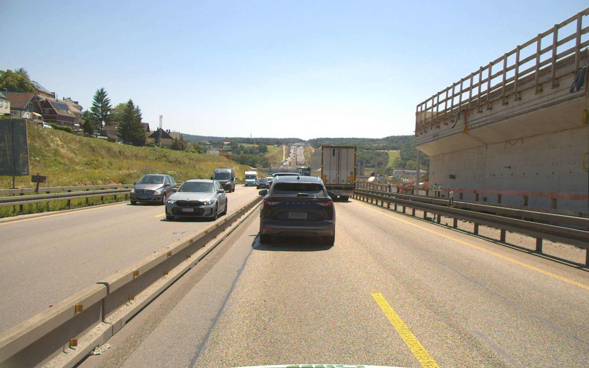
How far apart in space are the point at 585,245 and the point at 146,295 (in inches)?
322

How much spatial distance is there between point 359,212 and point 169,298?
60.7ft

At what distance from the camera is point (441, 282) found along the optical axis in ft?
25.4

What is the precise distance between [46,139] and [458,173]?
56.9 m

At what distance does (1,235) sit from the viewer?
13029 mm

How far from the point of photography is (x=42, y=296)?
6382mm

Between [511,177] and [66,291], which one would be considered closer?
[66,291]

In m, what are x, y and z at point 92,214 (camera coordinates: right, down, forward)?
(-8.42, 1.29, 20.18)

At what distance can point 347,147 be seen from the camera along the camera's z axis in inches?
1451

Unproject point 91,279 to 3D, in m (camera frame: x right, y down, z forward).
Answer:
(-3.16, 1.43, 7.53)

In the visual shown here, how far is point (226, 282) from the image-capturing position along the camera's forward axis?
293 inches

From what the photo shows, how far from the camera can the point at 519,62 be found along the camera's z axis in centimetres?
1888

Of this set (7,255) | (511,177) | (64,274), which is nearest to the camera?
(64,274)

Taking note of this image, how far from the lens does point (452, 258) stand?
10.1m

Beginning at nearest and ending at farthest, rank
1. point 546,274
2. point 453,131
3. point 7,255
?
point 546,274
point 7,255
point 453,131

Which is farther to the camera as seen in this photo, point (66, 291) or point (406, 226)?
point (406, 226)

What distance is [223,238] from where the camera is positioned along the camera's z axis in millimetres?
12227

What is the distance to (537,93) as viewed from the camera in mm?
17309

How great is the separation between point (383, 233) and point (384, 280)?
7045mm

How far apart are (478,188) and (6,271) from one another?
22.7 m

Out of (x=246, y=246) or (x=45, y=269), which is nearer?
(x=45, y=269)

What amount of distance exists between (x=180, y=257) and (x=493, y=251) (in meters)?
7.24

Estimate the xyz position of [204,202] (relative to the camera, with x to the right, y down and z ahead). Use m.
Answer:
(-3.50, 0.78, 18.34)
